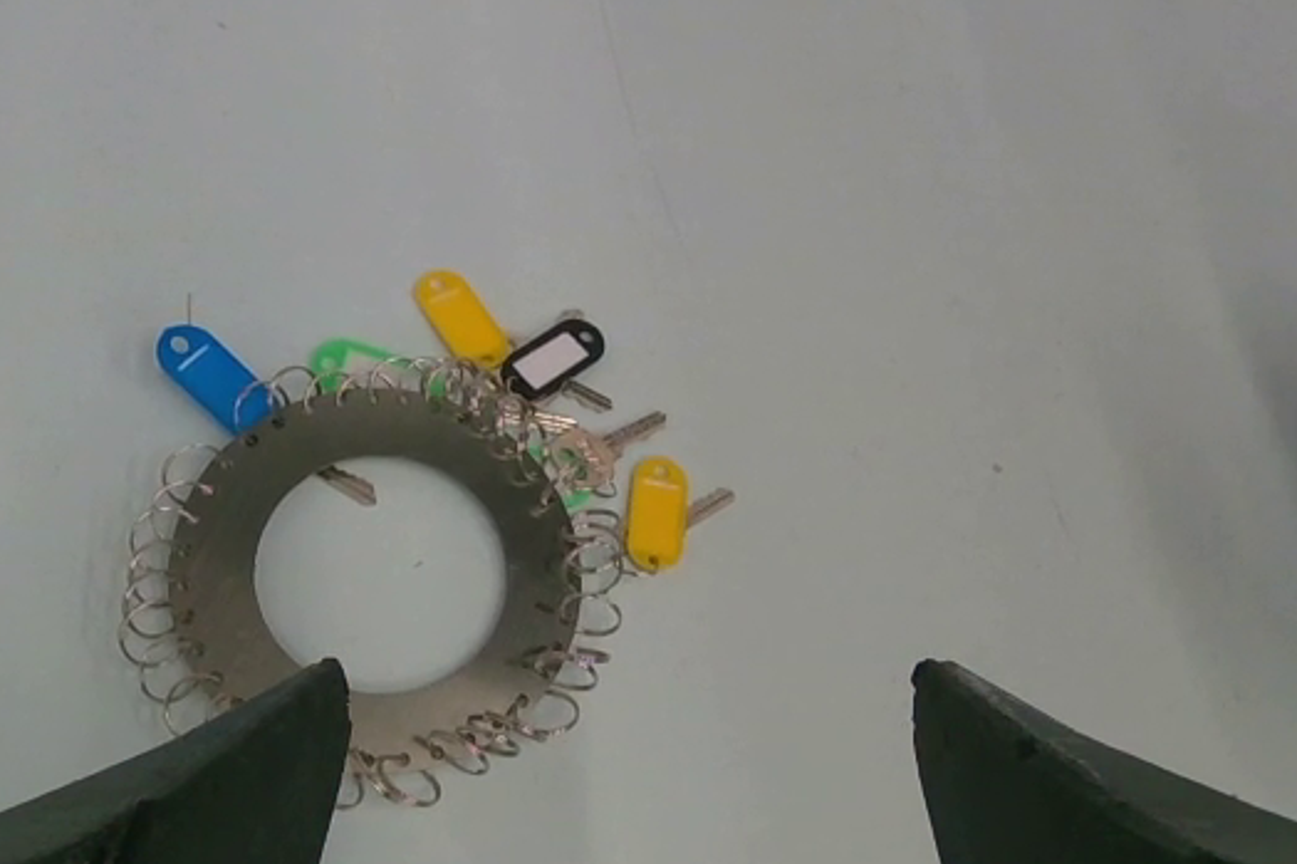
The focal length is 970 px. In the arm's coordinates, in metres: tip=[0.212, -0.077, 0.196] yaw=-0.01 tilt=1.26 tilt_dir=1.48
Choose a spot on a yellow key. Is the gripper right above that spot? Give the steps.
Yellow key: at (444, 293)
Spot straight below the gripper: (486, 827)
Offset right in the picture: about -0.029 m
Offset up in the picture: about 0.202 m
Picture right, in the arm's axes = (cos(yaw), sin(yaw)) = (cos(-0.01), sin(-0.01)) = (1.000, -0.010)
Picture up, in the arm's axes = (-sin(yaw), cos(yaw)) = (0.010, 1.000)
Move = offset right * picture right + offset up * picture up = -0.029 * (1.000, -0.010) + 0.202 * (0.010, 1.000) = (-0.027, 0.202) m
Target = tip + move = (0.212, -0.077) + (-0.027, 0.202) = (0.185, 0.125) m
Distance to move = sqrt((-0.027)^2 + 0.202^2) = 0.204 m
Lined up (within 0.02 m)? 0.204 >= 0.02, so no
